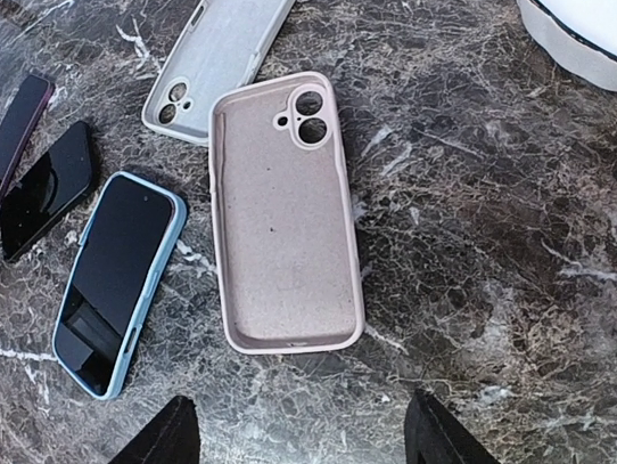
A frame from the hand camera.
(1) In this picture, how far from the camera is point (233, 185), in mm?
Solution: 217 millimeters
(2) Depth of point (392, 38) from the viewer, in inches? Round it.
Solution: 9 inches
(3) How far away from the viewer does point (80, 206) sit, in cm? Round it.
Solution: 27 centimeters
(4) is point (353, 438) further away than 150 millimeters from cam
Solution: Yes
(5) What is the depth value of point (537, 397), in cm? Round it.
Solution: 16 centimeters
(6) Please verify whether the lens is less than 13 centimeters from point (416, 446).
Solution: Yes
